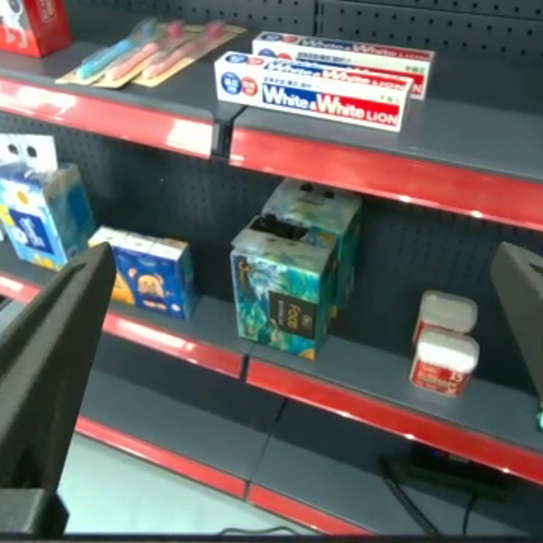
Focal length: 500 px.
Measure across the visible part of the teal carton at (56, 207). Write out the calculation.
Actual span ≈ 14.5 cm
Endpoints: (5, 225), (86, 198)
Apparent span = sqrt((86 - 5)^2 + (225 - 198)^2) = 85 px
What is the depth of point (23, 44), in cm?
62.7
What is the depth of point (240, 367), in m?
0.772
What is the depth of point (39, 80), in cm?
57.7
